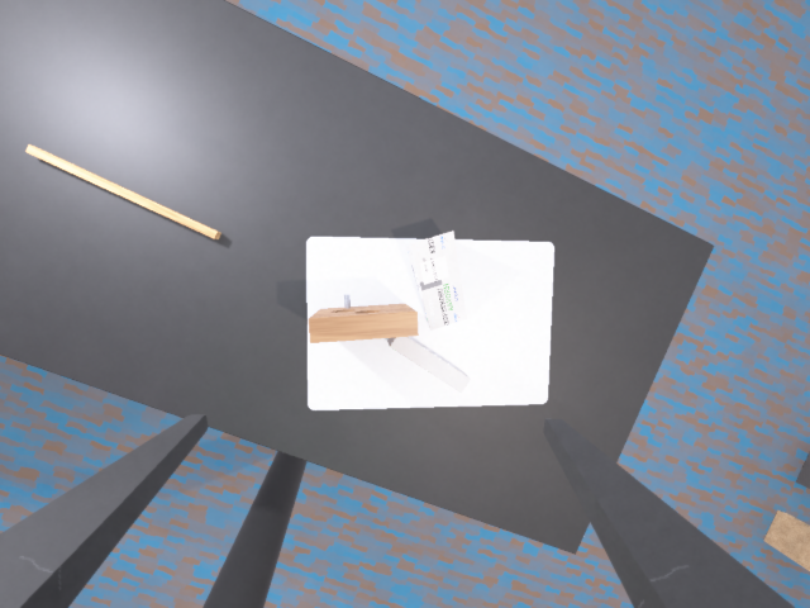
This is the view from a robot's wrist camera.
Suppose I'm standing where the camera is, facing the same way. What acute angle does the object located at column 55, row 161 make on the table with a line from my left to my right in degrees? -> 25
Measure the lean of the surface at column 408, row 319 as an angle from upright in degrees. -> 89
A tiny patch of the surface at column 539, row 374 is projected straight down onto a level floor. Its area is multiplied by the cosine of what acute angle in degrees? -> 0
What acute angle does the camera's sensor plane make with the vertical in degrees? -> 82
